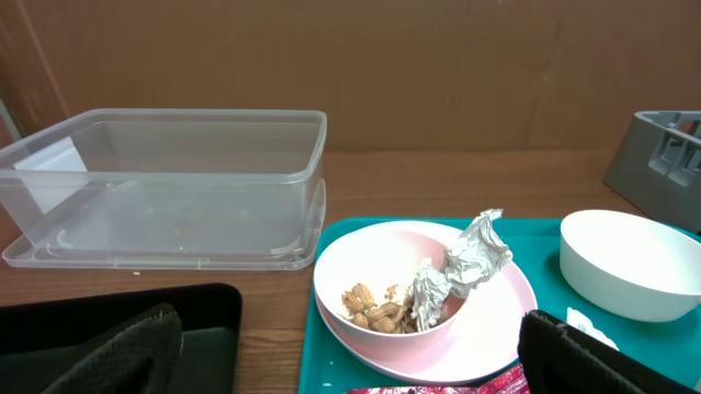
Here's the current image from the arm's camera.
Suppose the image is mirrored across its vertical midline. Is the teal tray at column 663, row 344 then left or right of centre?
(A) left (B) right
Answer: (A)
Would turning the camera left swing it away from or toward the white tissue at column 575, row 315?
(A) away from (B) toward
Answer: (A)
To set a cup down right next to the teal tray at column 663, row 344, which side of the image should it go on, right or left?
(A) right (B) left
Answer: (A)
